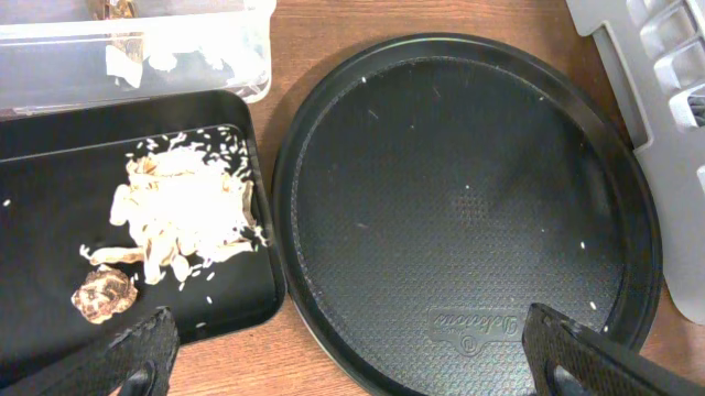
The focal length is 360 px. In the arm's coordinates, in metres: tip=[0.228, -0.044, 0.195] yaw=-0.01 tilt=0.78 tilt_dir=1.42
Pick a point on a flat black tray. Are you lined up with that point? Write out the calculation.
Flat black tray: pixel (65, 165)
Going straight down, the gripper lands at: (315, 317)
Error right in the image ≈ -0.210 m
Error up in the image ≈ 0.116 m
Image right, in the arm's axes = (cos(yaw), sin(yaw)) = (cos(-0.01), sin(-0.01)) = (1.000, -0.010)
Image up, in the arm's axes = (-sin(yaw), cos(yaw)) = (0.010, 1.000)
Move = error right * image right + error up * image up = -0.210 * (1.000, -0.010) + 0.116 * (0.010, 1.000) = (-0.209, 0.118) m
New position = tip + move = (0.228, -0.044) + (-0.209, 0.118) = (0.019, 0.074) m
Length of the move = sqrt((-0.209)^2 + 0.118^2) = 0.240 m
Lined up (within 0.02 m)? 0.240 >= 0.02, so no
